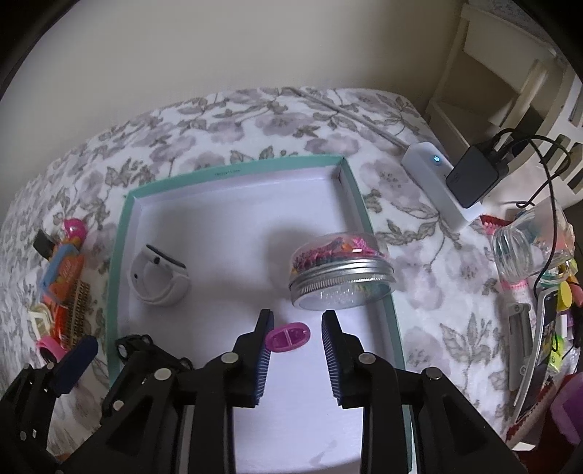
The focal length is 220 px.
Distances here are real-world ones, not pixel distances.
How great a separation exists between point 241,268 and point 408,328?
0.152 meters

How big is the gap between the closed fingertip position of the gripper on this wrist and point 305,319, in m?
0.042

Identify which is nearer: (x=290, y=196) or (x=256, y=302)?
(x=256, y=302)

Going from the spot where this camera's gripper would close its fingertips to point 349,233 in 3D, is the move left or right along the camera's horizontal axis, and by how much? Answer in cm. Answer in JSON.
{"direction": "right", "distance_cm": 3.1}

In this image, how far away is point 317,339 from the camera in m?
0.163

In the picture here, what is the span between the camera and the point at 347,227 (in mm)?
200

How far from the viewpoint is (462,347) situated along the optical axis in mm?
159

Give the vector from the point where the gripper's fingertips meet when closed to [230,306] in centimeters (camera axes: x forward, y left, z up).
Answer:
(4.1, 5.3, -0.3)

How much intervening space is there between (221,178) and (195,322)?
0.135 m

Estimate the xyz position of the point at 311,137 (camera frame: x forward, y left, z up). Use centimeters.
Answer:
(25.1, -2.0, 14.8)

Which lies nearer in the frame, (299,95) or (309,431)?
(309,431)

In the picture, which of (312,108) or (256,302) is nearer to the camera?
(256,302)

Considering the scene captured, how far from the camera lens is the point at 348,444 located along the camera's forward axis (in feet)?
0.423

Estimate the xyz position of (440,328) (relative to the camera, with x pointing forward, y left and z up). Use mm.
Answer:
(167, -133, -65)

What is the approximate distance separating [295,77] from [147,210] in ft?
1.096

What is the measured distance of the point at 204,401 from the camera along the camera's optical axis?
0.178ft

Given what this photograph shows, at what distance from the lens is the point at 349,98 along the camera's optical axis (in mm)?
300

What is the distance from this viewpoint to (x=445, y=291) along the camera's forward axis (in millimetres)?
181

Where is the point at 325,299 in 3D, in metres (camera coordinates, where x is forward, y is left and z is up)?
(0.143, -0.019, -0.027)

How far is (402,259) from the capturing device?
193 millimetres

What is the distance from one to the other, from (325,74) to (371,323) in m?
0.410

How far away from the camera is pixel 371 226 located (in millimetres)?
170

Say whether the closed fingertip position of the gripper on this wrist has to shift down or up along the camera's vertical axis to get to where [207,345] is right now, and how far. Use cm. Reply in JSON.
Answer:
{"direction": "down", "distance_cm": 3.3}

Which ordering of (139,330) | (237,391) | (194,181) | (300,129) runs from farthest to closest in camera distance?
(300,129) → (194,181) → (139,330) → (237,391)

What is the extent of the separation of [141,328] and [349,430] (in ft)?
0.643

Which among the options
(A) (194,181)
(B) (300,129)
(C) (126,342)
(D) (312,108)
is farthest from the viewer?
(D) (312,108)

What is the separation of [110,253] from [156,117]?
0.859ft
